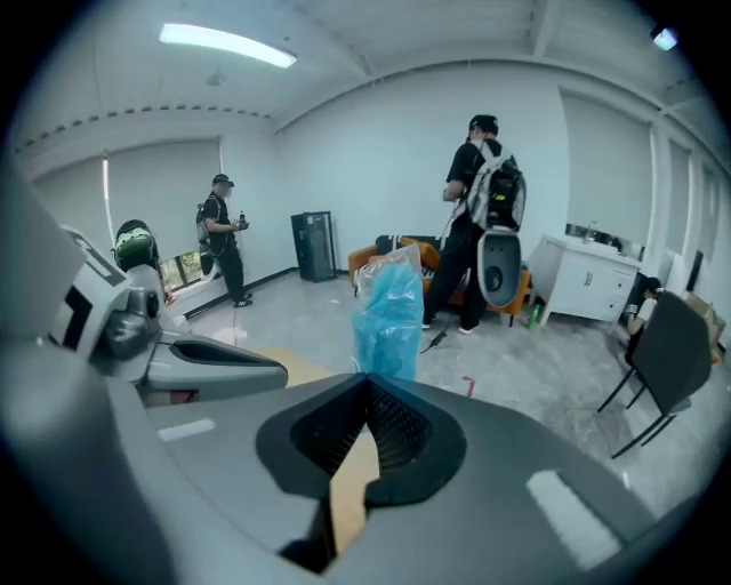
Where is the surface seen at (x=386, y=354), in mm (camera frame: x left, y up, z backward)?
(-12, -43, -114)

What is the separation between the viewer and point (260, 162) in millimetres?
2166

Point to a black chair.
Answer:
(668, 349)

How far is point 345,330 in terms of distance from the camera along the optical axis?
144.5cm

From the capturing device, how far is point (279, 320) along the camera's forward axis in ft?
5.388

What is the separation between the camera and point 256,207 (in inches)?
92.54

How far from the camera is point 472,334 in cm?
125.2

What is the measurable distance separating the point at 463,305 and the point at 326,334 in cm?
114.5

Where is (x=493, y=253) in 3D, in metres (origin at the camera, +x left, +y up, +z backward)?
(-0.776, 0.241, -0.921)

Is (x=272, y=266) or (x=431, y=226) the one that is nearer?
(x=431, y=226)

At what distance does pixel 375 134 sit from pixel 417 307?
2.390 metres

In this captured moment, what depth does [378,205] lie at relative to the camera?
1.999 metres

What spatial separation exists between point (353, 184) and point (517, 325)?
2420 mm

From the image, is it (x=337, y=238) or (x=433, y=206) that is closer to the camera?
(x=433, y=206)

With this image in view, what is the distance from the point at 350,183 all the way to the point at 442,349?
7.171 ft

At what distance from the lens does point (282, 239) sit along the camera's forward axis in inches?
113.13

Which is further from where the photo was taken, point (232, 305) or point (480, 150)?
point (232, 305)

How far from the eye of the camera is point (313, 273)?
2.488 meters
